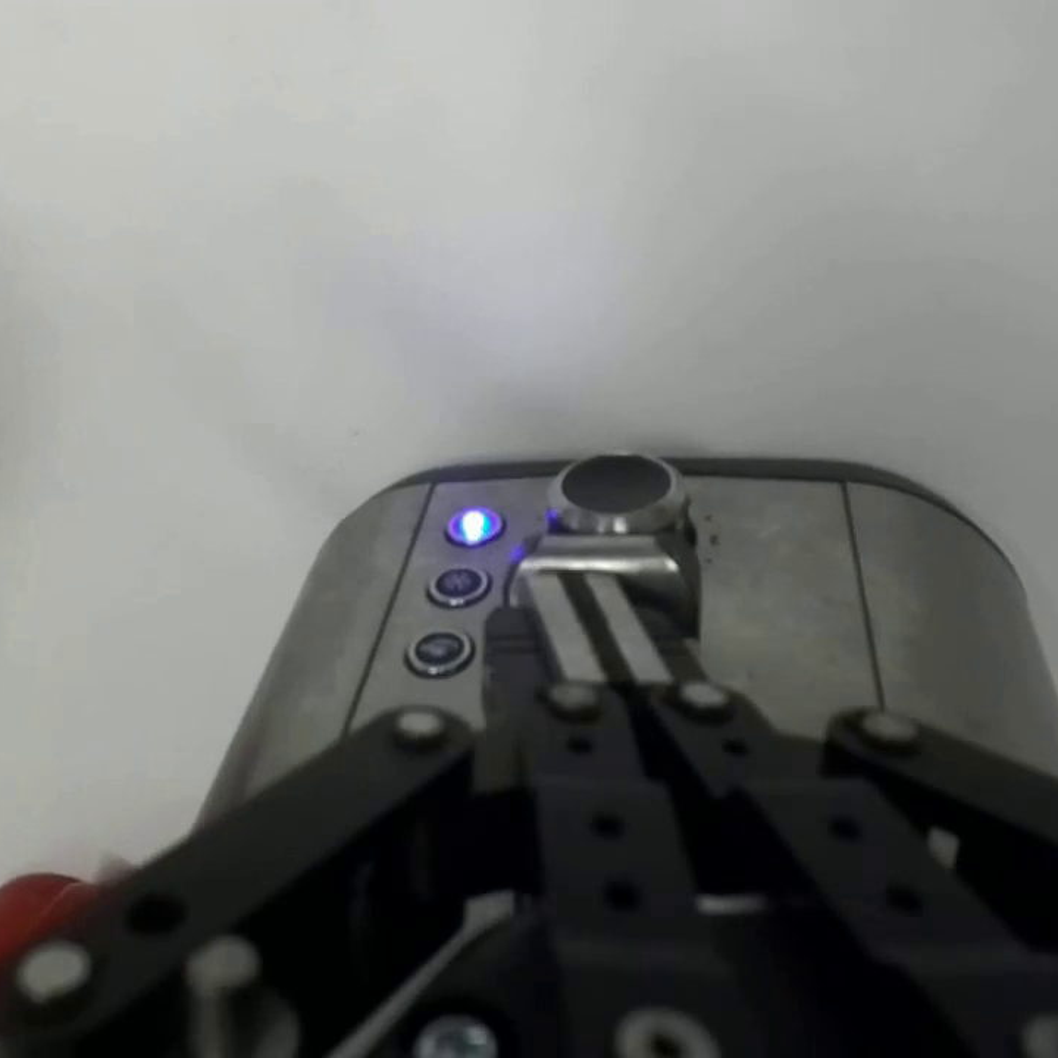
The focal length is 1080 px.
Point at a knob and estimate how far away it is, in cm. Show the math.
Pixel: (620, 490)
Edge pixels: (548, 495), (685, 495)
Span in the image = 685 - 548 = 137 px
True span ~ 2.4 cm
Depth = focal length * true span / span in the image = 1080 * 2.4 / 137 = 18.9 cm
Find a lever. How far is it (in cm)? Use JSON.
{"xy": [600, 554], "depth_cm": 17.7}
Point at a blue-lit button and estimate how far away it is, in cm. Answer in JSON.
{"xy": [473, 525], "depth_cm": 22.6}
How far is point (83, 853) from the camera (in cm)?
37.3
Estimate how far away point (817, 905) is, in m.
0.09
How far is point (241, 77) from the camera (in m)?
0.22
